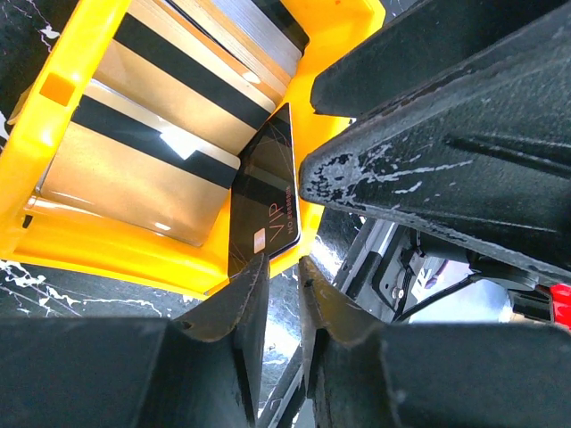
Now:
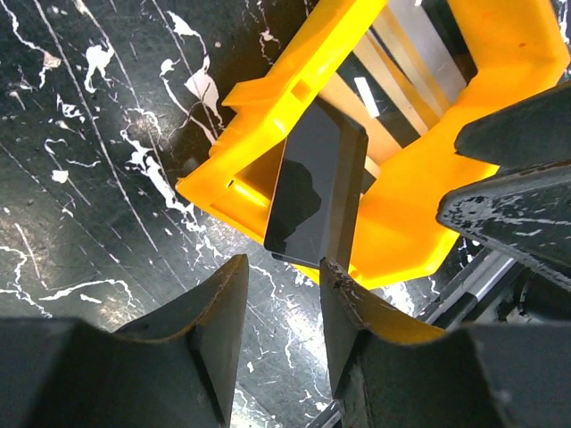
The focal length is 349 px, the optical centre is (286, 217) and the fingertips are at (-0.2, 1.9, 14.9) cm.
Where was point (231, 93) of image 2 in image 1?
[15, 108]
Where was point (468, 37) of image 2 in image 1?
[288, 4]
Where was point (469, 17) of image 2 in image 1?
out of view
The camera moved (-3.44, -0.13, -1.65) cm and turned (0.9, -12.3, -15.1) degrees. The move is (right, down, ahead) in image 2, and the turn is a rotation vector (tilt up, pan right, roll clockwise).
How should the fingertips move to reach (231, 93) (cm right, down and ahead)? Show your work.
In image 1: (15, 108)
Lens distortion: small
With the camera's turn undone = (15, 108) rotated by (-0.9, 12.3, 15.1) degrees = (150, 77)
Disparity in x = 150 - 231 = -81 px
Pixels from centre = 150 - 286 = -136 px
Depth = (focal length × move right - pixels from centre × move ahead) / disparity = (349 × (-3.44) - (-136) × (-1.65)) / (-81) = (-1200.56 - 224.4) / (-81) = -1424.96 / (-81) = 17.6 cm
Right of the camera = (x - centre x) × depth / focal length = (231 - 286) × 17.6 / 349 = -2.8 cm
Down from the camera = (y - centre y) × depth / focal length = (93 - 217) × 17.6 / 349 = -6.3 cm
From the fingertips = (right, down, depth) - fingertips = (-2.8, -6.3, 17.6) - (-0.2, 1.9, 14.9) = (-2.6, -8.2, 2.7) cm
Between the fingers? no
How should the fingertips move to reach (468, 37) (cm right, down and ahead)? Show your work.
In image 1: (288, 4)
Lens distortion: small
With the camera's turn undone = (288, 4) rotated by (-0.9, 12.3, 15.1) degrees = (420, 21)
Disparity in x = 420 - 468 = -48 px
Pixels from centre = 420 - 286 = 134 px
Depth = (focal length × move right - pixels from centre × move ahead) / disparity = (349 × (-3.44) - 134 × (-1.65)) / (-48) = (-1200.56 - (-221.1)) / (-48) = -979.46 / (-48) = 20.4 cm
Right of the camera ≈ 10.8 cm
Down from the camera ≈ -10.6 cm
From the fingertips = (right, down, depth) - fingertips = (10.8, -10.6, 20.4) - (-0.2, 1.9, 14.9) = (11.0, -12.5, 5.5) cm
Between the fingers? no
